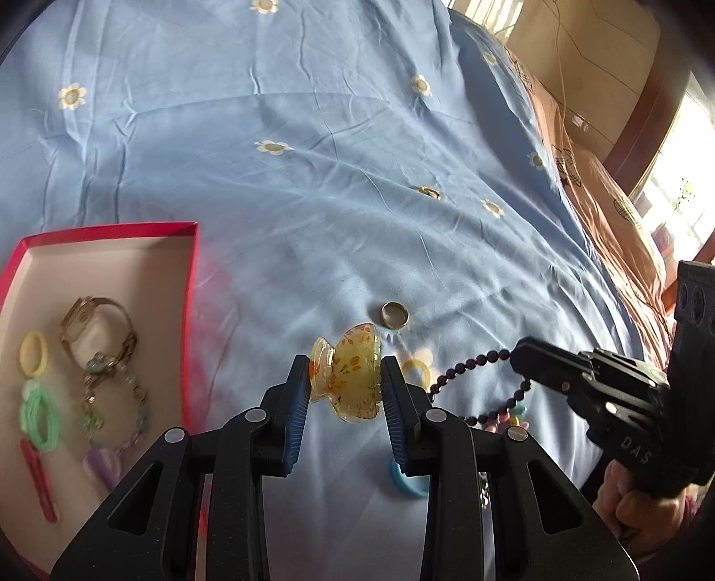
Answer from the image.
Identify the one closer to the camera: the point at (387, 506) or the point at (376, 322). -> the point at (387, 506)
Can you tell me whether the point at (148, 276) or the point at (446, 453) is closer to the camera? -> the point at (446, 453)
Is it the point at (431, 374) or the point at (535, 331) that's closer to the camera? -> the point at (431, 374)
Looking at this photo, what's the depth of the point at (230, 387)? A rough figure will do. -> 15 centimetres
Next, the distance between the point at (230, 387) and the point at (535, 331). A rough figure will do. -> 28 centimetres
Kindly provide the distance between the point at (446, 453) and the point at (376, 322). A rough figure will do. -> 15 centimetres
